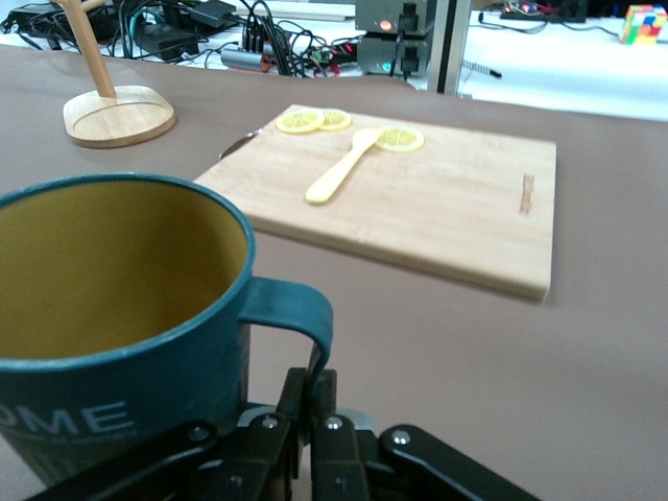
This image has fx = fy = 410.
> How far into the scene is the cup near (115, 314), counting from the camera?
That's 14.8 centimetres.
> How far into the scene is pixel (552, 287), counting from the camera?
That's 30.4 centimetres.
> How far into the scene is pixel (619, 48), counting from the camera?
That's 80.3 centimetres.
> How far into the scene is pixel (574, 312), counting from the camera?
That's 28.6 centimetres.
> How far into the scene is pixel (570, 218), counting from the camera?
That's 36.9 centimetres.
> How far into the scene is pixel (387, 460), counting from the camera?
That's 10.9 centimetres.
